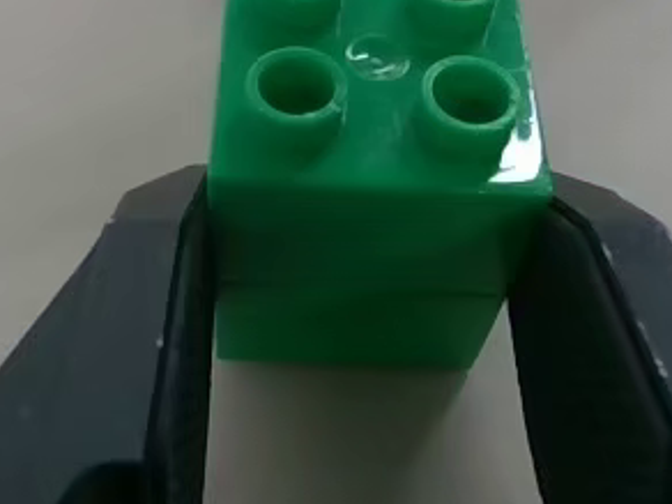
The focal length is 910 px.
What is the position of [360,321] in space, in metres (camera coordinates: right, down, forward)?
(0.003, 0.008, 0.105)

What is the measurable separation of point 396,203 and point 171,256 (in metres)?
0.02

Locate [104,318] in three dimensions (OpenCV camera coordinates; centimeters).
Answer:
(-1.7, 0.5, 6.8)

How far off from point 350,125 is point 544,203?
0.02 meters

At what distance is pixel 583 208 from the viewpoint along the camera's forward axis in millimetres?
81

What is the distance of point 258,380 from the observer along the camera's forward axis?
10.3 centimetres

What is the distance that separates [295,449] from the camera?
0.326ft

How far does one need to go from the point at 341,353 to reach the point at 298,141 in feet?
0.10

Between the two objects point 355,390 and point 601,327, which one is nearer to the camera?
point 601,327

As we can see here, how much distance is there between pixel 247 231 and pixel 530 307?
29mm

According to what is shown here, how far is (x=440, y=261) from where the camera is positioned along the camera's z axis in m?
0.09

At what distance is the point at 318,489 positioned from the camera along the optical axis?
0.10 meters

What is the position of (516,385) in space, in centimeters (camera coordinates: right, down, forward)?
(1.9, 1.4, 10.1)

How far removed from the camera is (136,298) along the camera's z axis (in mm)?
70

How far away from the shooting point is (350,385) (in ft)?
0.34

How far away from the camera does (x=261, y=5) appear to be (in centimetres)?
9.0

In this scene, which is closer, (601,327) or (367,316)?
(601,327)

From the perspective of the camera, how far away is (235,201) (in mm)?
84

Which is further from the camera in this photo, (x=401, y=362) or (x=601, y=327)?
(x=401, y=362)

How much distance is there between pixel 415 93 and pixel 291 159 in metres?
0.01
